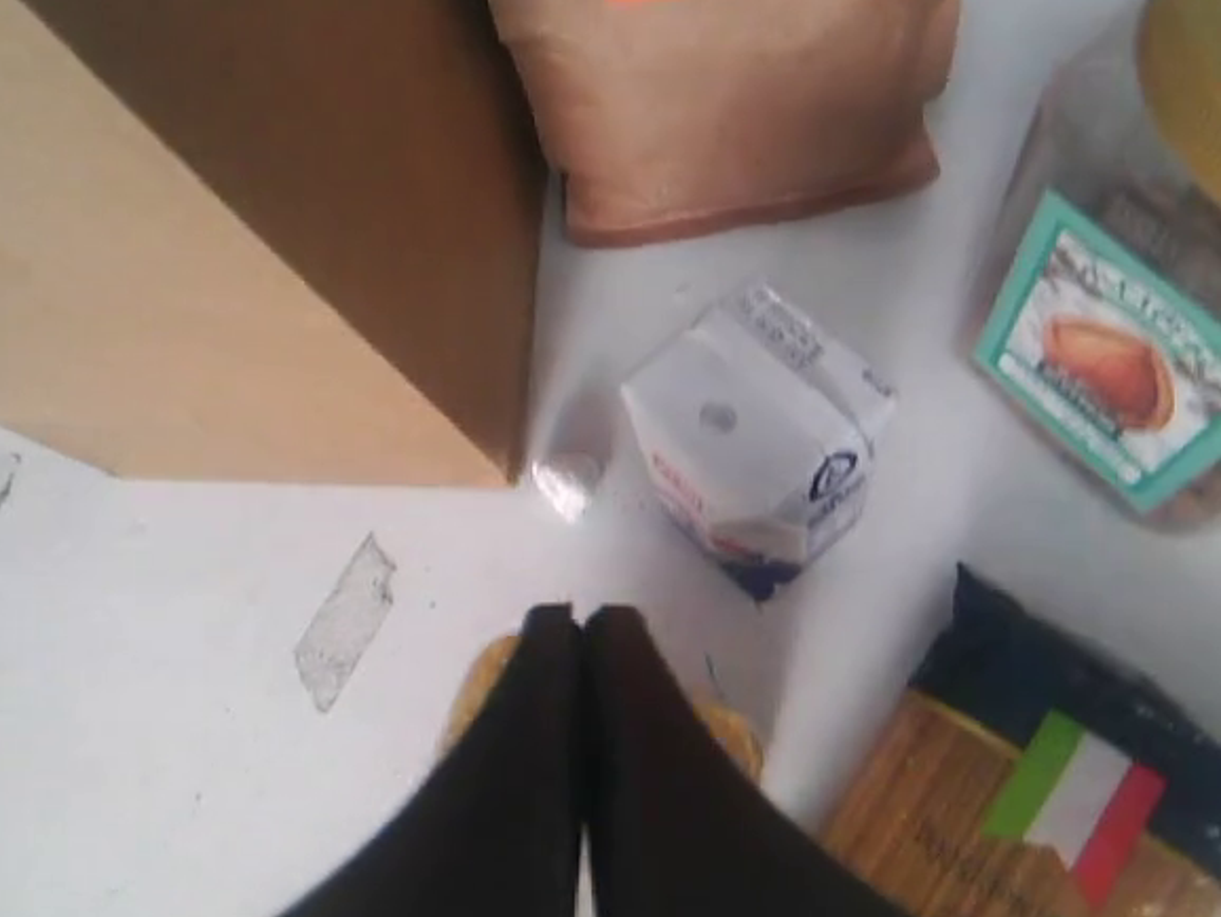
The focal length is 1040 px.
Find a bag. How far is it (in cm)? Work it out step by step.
Pixel: (717, 85)
Opposite edges: (529, 94), (936, 94)
Span in pixels = 936 - 529 = 407 px
True span ~ 12.0 cm
Depth = focal length * true span / span in pixels = 1040 * 12.0 / 407 = 30.7 cm
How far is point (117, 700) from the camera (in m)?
0.34
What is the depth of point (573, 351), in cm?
34.5
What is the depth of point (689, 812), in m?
0.08
